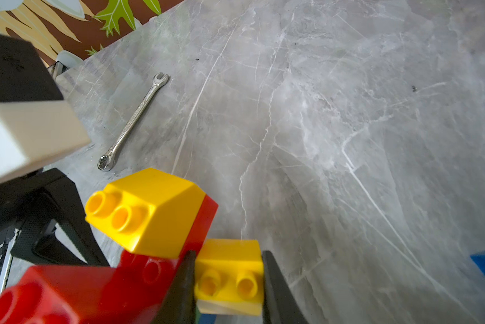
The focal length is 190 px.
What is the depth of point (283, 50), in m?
0.272
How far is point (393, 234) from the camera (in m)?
0.147
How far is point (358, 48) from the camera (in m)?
0.236
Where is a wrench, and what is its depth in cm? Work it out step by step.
Location: (133, 121)
Edges: (101, 170), (165, 74)
Size in pixels = sqrt((165 - 101)^2 + (170 - 74)^2) = 115 px
Actual size: about 17.6 cm
Depth = focal length * actual size / size in pixels = 190 * 17.6 / 115 = 29.1 cm
